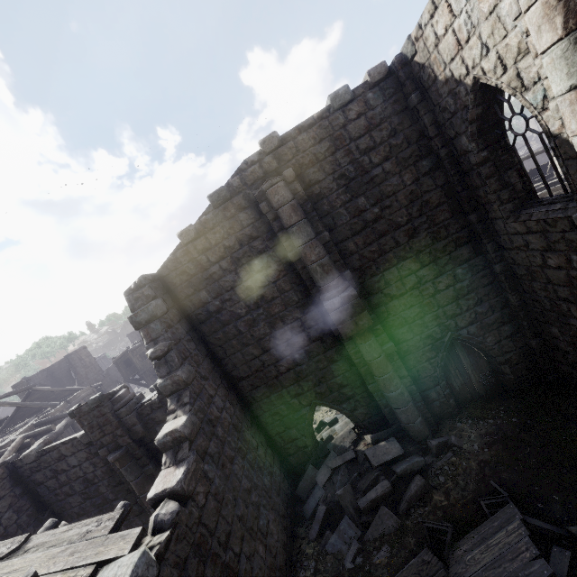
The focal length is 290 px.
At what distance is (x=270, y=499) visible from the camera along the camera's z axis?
8.39m

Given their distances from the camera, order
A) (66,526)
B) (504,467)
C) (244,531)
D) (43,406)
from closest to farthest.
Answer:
(66,526) < (244,531) < (504,467) < (43,406)

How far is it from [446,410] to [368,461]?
320 cm

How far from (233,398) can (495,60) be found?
10.5m

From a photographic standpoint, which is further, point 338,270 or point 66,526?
point 338,270

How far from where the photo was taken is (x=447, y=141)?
7809mm

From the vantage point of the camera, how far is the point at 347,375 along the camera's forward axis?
9.66 meters

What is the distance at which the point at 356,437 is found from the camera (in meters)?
10.0

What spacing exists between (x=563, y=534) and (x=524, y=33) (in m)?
8.86

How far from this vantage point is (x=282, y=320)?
9.38 metres

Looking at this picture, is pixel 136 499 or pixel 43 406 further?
pixel 43 406

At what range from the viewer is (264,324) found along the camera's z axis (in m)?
9.42

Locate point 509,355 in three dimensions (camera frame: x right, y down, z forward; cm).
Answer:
(705, 214, 920)

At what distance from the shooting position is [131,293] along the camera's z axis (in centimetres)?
840

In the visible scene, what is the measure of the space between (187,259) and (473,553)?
9.81 meters

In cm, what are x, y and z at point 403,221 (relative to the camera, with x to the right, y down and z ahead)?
(344, -201, 863)

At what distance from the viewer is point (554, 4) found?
3643mm

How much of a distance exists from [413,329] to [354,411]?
3.44 meters

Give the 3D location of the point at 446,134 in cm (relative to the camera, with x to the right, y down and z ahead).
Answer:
(422, -410, 769)

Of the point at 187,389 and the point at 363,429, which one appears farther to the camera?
the point at 363,429

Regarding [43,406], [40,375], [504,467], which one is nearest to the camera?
[504,467]

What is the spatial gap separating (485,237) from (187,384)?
9.22 m

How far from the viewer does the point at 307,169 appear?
27.9 ft
